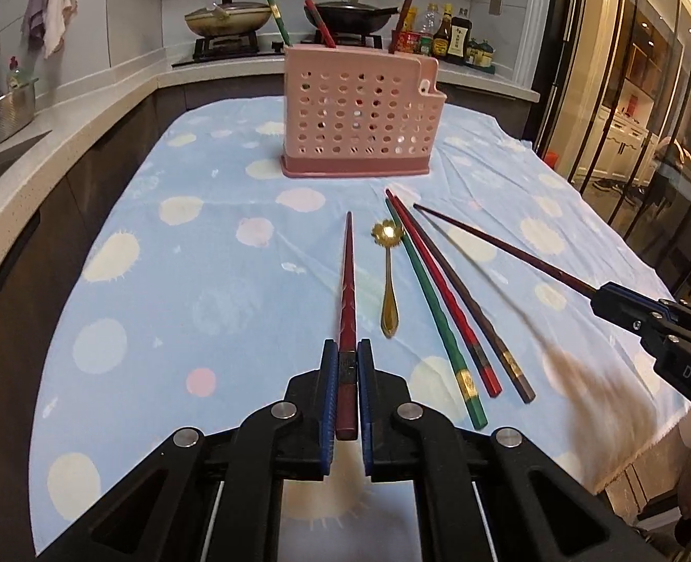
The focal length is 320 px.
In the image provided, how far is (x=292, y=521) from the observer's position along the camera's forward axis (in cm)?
12.4

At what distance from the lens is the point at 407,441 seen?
0.222 ft

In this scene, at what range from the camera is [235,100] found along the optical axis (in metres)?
0.546

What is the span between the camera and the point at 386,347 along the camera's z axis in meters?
0.204

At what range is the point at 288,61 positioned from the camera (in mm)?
254

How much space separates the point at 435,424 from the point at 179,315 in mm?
193

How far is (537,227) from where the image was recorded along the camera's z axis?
32.9 cm

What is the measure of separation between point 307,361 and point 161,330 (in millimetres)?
104

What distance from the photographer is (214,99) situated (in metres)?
0.740

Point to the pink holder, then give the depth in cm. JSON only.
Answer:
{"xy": [362, 116], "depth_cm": 30.8}

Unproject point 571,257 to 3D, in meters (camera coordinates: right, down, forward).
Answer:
(0.255, -0.023, 0.296)

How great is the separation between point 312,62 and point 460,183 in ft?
0.755

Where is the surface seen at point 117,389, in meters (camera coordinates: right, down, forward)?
(-0.144, 0.071, 0.157)

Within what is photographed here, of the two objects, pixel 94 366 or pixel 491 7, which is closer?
pixel 94 366

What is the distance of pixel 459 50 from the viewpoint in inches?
40.05

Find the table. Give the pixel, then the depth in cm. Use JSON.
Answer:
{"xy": [138, 291], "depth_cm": 21.2}

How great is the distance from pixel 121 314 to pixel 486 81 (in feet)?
3.835

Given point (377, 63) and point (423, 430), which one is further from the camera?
point (377, 63)

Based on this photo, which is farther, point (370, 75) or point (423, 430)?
point (370, 75)
